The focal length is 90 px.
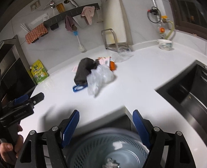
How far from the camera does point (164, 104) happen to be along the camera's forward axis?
0.161 m

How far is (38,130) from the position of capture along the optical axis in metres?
0.195

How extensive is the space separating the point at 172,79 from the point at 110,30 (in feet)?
1.563

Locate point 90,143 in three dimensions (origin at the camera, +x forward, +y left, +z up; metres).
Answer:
(0.234, 0.045, -0.199)

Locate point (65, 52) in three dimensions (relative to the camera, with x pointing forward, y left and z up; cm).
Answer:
(61.2, 30.0, 25.5)

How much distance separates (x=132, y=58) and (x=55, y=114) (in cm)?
41.2

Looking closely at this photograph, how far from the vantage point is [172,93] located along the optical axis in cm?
17.6

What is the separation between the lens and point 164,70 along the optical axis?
10.19 inches

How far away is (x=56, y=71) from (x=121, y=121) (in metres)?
0.621

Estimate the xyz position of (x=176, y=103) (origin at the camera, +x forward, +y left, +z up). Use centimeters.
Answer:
(14.7, -17.5, -4.4)

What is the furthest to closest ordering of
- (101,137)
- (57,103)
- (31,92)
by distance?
(31,92), (57,103), (101,137)

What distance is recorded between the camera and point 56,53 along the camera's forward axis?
586mm

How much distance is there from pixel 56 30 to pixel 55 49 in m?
0.156

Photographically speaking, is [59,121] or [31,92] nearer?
[59,121]

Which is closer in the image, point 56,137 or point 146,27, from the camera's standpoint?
point 56,137

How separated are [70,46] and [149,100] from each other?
25.68 inches

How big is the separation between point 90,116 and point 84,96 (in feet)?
0.271

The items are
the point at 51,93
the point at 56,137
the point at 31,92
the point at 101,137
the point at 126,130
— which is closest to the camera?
the point at 56,137

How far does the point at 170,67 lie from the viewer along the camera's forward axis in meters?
0.266

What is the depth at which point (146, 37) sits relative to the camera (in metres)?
0.481

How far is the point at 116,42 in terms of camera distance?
480mm

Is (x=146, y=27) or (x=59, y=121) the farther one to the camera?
(x=146, y=27)

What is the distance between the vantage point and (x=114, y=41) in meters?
0.510
